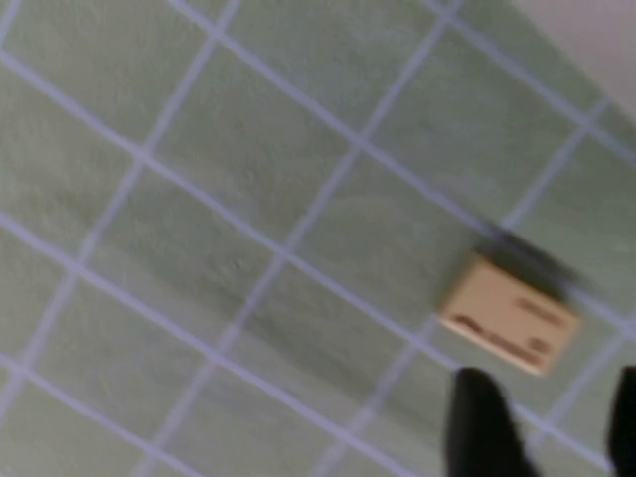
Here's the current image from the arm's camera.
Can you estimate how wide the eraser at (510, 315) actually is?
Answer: ~1 inch
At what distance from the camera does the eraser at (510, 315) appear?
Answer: ~7 inches
